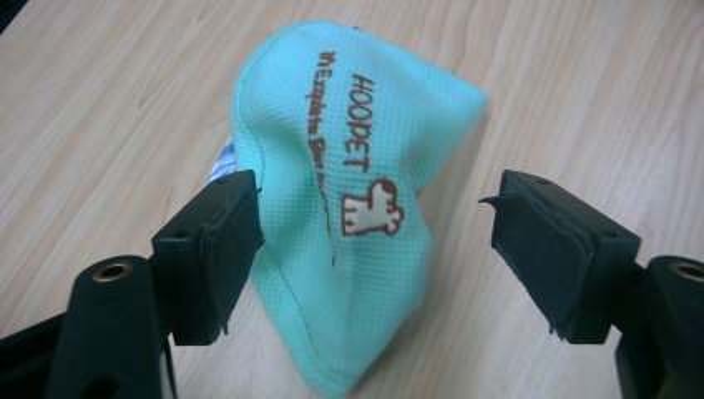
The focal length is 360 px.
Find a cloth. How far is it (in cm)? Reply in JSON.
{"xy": [349, 206], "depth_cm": 14.0}
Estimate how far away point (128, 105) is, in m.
0.248
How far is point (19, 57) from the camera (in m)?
0.290
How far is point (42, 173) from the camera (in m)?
0.245
